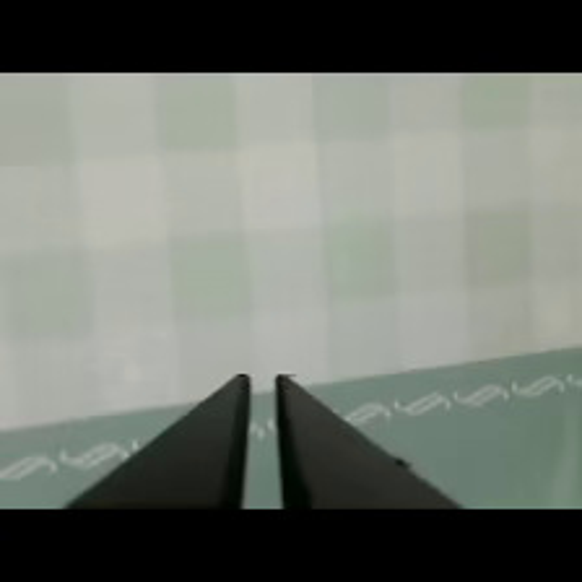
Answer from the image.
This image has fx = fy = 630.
In the depth comparison of the surface at <68, 172> and the surface at <453, 461>, the closer one is the surface at <68, 172>.
Relative to the camera, the surface at <40, 92> sits at a depth of 11.2 in.
The surface at <268, 266> appears at a camera distance of 12.3 in.
Out of the surface at <481, 211> and the surface at <24, 177>, the one further from the camera is the surface at <481, 211>.
Along the camera's viewing axis, the surface at <354, 261> is 12.7 in out.
